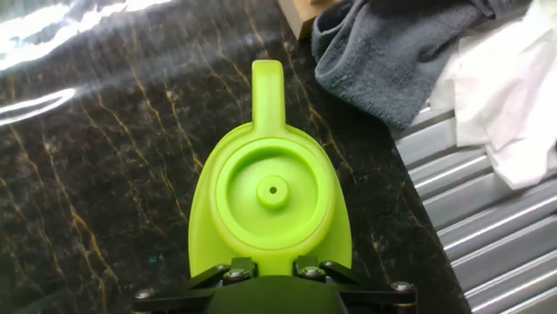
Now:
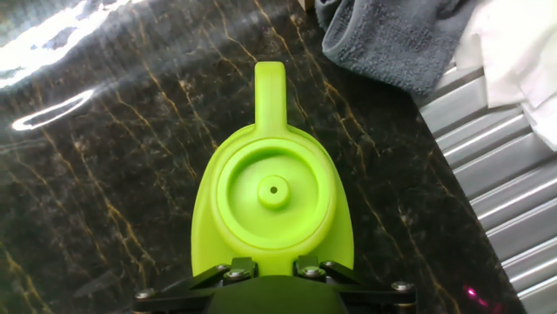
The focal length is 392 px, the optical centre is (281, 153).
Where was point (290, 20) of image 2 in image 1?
[283, 46]
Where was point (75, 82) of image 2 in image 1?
[55, 80]
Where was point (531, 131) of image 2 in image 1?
[492, 171]
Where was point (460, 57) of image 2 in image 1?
[434, 98]
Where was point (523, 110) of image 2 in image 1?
[486, 151]
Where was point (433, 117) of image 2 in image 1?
[406, 151]
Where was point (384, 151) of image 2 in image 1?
[360, 178]
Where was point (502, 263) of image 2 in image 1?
[465, 294]
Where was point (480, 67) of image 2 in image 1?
[451, 109]
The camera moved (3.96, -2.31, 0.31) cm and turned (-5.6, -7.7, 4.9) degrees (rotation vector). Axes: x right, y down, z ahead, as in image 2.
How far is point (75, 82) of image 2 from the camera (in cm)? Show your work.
In image 1: (55, 80)
Lens distortion: small
Without the rotation = (55, 80) rotated by (5.6, 7.7, -4.9) degrees = (110, 62)
Disparity in x = 110 − 75 = 35 px
Pixels from centre = 110 − 281 = -171 px
Depth = (focal length × move right − pixels from centre × move ahead) ÷ disparity = (392 × 3.96 − (-171) × 0.31) ÷ 35 = (1552.32 − (-53.01)) ÷ 35 = 1605.33 ÷ 35 = 45.9 cm
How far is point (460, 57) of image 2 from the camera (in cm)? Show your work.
In image 1: (434, 98)
Lens distortion: small
Without the rotation = (434, 98) rotated by (5.6, 7.7, -4.9) degrees = (495, 37)
Disparity in x = 495 − 460 = 35 px
Pixels from centre = 495 − 281 = 214 px
Depth = (focal length × move right − pixels from centre × move ahead) ÷ disparity = (392 × 3.96 − 214 × 0.31) ÷ 35 = (1552.32 − 66.34) ÷ 35 = 1485.98 ÷ 35 = 42.5 cm
